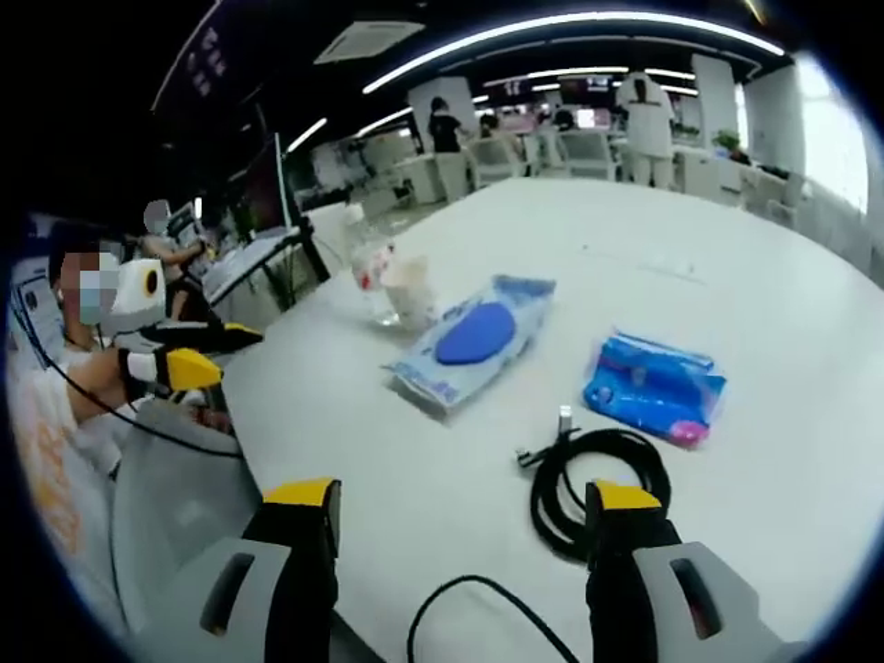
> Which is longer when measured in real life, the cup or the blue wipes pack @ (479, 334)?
The blue wipes pack
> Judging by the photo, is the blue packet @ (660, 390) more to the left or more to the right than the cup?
Right
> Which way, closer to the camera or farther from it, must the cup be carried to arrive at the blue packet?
Closer
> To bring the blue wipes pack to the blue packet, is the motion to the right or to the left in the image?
Right
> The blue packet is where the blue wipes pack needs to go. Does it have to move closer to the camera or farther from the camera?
Closer
